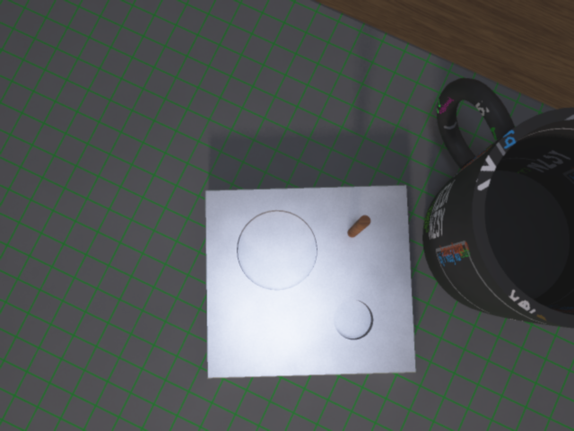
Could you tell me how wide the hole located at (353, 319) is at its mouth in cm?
2.1 cm
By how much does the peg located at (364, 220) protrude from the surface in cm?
5.7 cm
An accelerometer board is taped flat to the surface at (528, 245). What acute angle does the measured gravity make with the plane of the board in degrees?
90 degrees
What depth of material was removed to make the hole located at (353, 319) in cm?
1.0 cm
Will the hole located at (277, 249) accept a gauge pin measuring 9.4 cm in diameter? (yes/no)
No
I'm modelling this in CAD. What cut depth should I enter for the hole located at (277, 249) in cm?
0.7 cm
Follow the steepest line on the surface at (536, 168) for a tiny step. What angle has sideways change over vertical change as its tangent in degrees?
2 degrees
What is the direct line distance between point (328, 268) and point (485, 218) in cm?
9.1 cm
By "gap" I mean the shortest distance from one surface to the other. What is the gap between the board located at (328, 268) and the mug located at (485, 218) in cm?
0.9 cm
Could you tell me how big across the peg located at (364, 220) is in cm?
0.5 cm
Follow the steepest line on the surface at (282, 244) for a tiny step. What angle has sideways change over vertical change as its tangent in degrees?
90 degrees
